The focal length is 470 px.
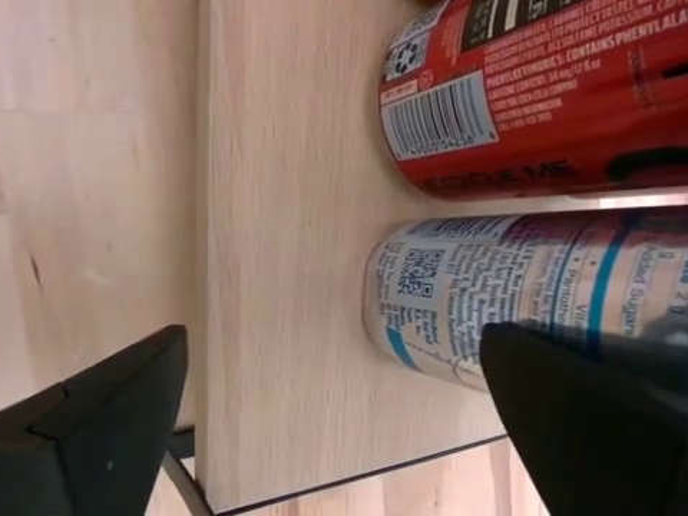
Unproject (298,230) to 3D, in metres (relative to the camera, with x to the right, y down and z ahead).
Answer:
(-0.014, -0.009, 0.143)

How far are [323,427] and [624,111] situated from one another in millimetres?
117

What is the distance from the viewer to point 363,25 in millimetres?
154

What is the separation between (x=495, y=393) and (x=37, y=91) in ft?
0.517

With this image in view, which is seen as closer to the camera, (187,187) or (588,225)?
(588,225)

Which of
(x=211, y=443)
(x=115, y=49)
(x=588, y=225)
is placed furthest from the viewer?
(x=115, y=49)

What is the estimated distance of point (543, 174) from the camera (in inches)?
4.65

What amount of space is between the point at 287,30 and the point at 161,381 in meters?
0.108

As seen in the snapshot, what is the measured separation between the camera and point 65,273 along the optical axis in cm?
14.4

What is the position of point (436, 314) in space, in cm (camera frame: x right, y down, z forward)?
(2.5, 1.5, 12.8)

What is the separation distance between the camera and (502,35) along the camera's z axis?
0.109 metres

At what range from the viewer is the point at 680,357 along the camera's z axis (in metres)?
0.083

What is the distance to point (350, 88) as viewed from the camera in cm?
15.3

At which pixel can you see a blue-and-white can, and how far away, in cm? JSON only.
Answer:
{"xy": [529, 310], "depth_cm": 10.5}

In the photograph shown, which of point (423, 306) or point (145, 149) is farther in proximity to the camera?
point (145, 149)

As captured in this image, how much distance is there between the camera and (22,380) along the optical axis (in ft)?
0.453

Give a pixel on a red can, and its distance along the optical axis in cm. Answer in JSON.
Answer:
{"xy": [558, 93], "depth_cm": 10.2}

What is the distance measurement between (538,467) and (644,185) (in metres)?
0.065

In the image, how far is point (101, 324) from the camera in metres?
0.151
